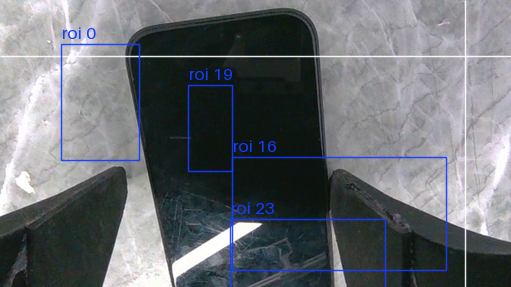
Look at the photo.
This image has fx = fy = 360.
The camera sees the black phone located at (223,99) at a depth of 142 mm.
